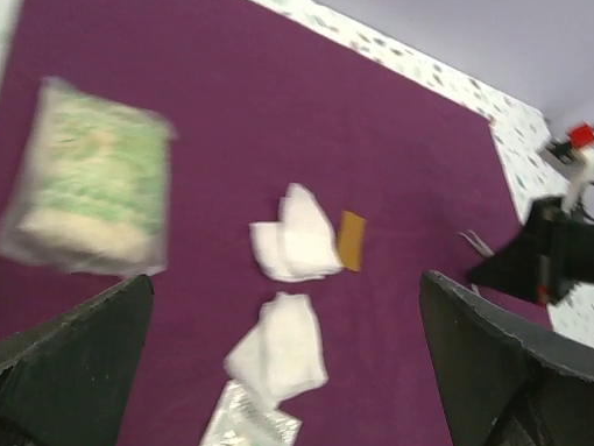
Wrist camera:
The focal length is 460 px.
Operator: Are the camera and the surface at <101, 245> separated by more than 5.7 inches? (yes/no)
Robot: Yes.
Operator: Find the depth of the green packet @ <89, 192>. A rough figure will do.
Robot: Estimated at 27 centimeters.
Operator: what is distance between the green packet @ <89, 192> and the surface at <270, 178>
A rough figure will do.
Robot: approx 16 centimeters
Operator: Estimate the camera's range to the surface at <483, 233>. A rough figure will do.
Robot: Close to 55 centimeters.
